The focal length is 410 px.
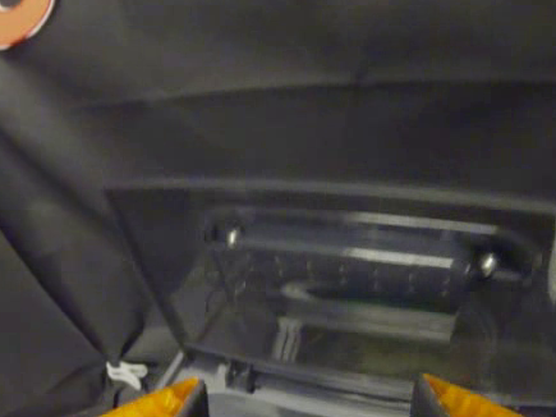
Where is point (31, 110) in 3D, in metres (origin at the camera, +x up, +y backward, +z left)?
(0.212, -0.650, 0.467)

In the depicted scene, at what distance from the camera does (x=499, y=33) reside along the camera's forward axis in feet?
1.208

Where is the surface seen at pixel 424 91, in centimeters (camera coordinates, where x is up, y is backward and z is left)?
(16.1, -44.7, -17.0)

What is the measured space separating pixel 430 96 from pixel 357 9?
0.146 metres

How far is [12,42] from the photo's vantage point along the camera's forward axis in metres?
0.560

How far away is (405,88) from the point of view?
453 mm

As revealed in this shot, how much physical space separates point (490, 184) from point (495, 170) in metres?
0.026

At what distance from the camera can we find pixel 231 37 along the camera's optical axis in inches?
18.57

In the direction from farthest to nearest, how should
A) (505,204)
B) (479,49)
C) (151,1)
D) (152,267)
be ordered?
1. (151,1)
2. (479,49)
3. (152,267)
4. (505,204)

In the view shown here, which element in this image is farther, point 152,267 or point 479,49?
point 479,49

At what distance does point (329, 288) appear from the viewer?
0.762 feet

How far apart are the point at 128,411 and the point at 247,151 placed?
50.3 cm

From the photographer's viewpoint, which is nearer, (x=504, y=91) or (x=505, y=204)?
(x=505, y=204)

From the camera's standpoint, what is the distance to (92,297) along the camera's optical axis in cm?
98.9

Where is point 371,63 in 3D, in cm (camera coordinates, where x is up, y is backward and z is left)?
(19.5, -44.5, -10.5)

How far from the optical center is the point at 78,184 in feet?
2.454

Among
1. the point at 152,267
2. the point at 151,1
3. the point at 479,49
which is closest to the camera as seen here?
the point at 152,267

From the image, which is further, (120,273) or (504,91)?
(120,273)

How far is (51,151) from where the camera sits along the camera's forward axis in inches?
27.79

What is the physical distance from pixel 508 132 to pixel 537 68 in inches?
4.09

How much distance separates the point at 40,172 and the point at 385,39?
2.359ft

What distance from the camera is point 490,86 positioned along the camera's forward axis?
414 mm

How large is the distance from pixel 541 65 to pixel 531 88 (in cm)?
3.7
